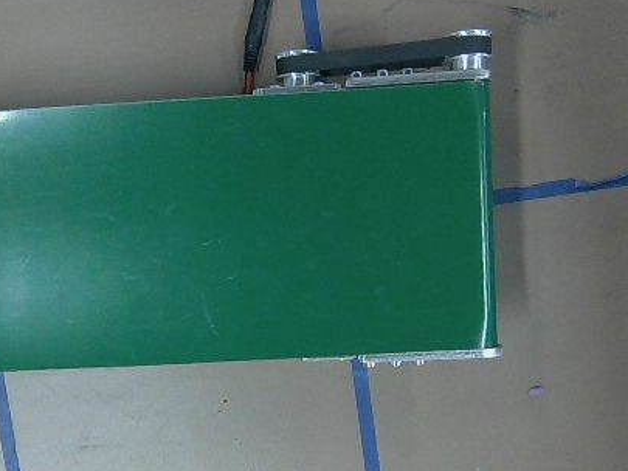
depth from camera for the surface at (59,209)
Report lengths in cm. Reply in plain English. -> From the lens, the surface at (59,209) is about 41.4 cm away.
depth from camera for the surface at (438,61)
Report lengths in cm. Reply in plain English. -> From the lens, the surface at (438,61) is about 41.0 cm away.
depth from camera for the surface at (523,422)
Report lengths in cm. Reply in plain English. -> From the lens, the surface at (523,422) is about 48.4 cm away.
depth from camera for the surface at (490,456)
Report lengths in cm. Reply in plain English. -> From the lens, the surface at (490,456) is about 48.5 cm away.
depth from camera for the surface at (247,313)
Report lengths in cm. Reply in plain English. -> From the lens, the surface at (247,313) is about 41.5 cm away.
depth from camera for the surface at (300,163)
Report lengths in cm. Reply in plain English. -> From the lens, the surface at (300,163) is about 41.1 cm away.
